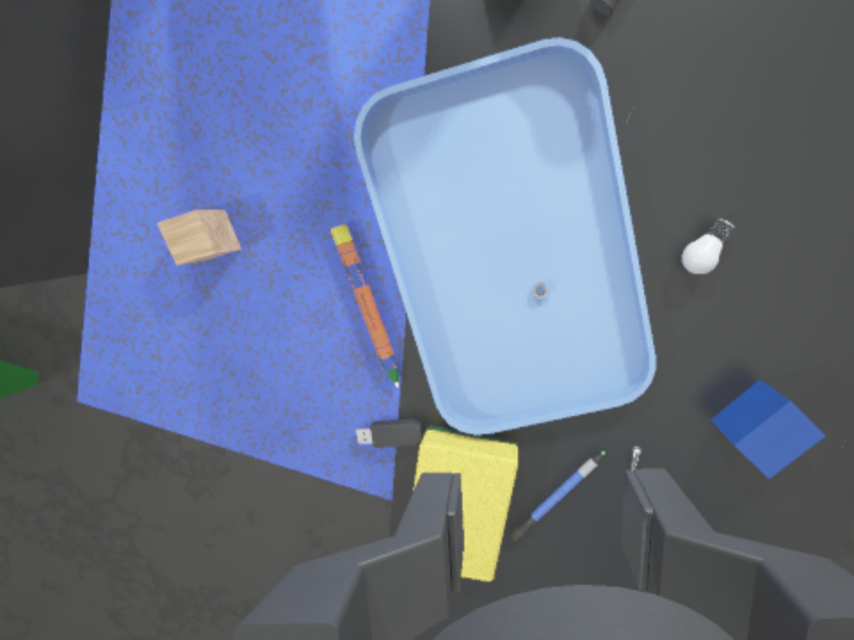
**Would you say the block near column 767, row 429 is less than 470 millimetres from the gripper's fingertips?**
yes

**How should I move — left/right, up/down — so the gripper aims at the cube near column 200, row 235?**
199 millimetres left and 59 millimetres up.

**Along the approach direction, how far must the gripper still advance to reach the bulb?**
About 176 millimetres, forward only.

